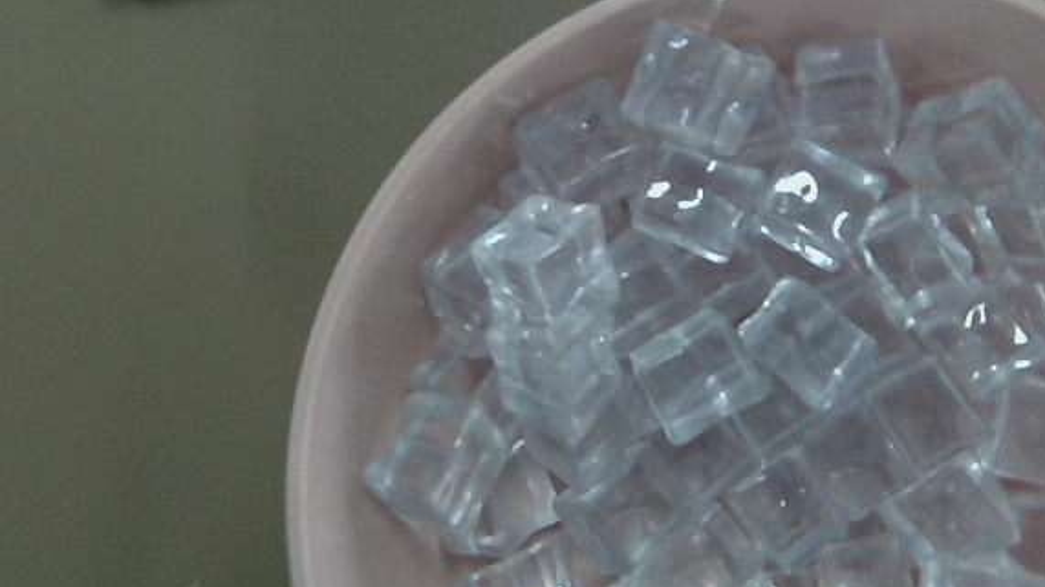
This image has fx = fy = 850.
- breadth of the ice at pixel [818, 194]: 2.6 cm.
